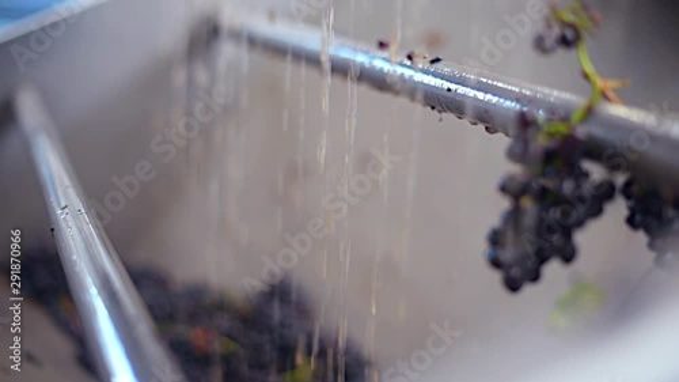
est. distance the green stem at <591, 79> to the spot at <545, 152>: 11.9 cm
camera range to the green stem at <591, 79>: 92.7 cm
depth at the grape cluster at <543, 204>: 86.1 cm
farther item, the spot at <368, 61> vs the spot at <659, 233>: The spot at <368, 61>
est. distance the grape cluster at <543, 204> to the spot at <368, 61>: 42.1 cm
